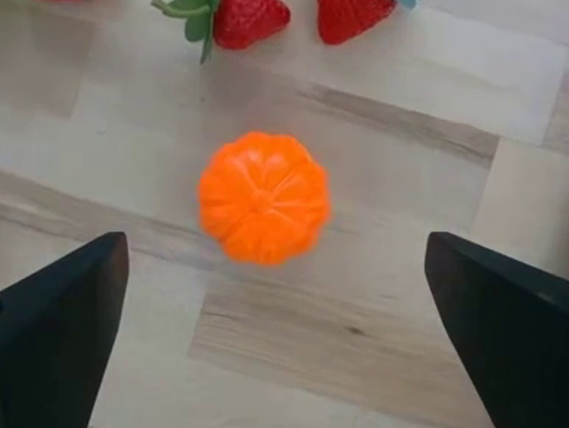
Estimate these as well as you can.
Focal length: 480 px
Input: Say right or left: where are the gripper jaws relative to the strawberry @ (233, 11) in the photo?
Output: right
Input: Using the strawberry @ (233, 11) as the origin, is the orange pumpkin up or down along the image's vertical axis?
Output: down
